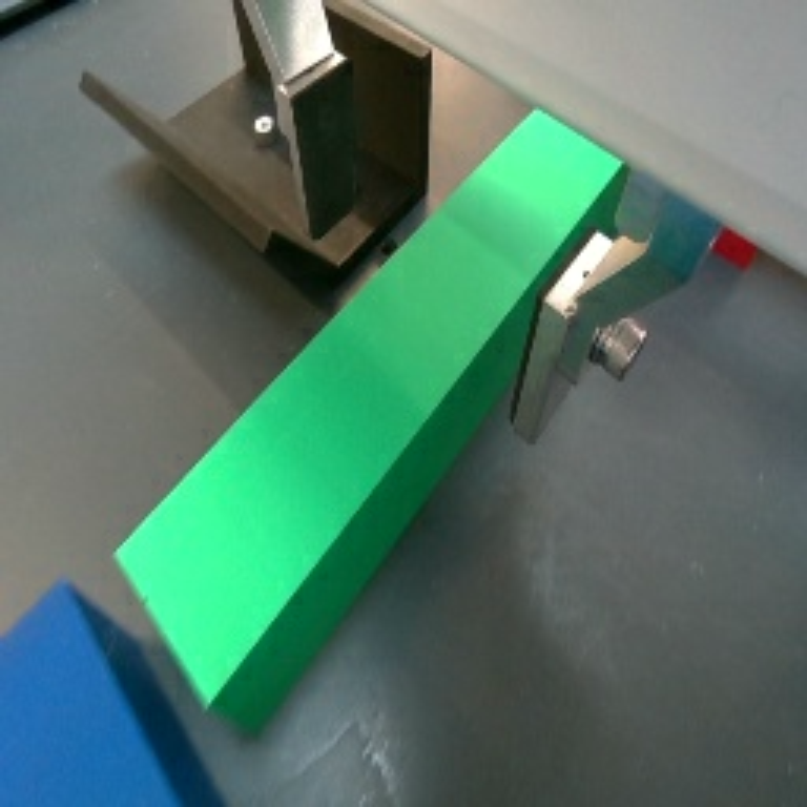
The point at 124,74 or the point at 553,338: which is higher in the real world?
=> the point at 553,338
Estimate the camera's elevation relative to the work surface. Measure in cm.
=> 14 cm
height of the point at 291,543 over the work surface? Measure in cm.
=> 4 cm
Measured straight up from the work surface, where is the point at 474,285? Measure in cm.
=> 4 cm
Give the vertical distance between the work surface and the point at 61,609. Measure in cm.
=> 4 cm
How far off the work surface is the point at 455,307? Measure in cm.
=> 4 cm
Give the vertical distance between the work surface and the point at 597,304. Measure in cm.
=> 6 cm
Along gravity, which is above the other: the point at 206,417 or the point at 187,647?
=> the point at 187,647
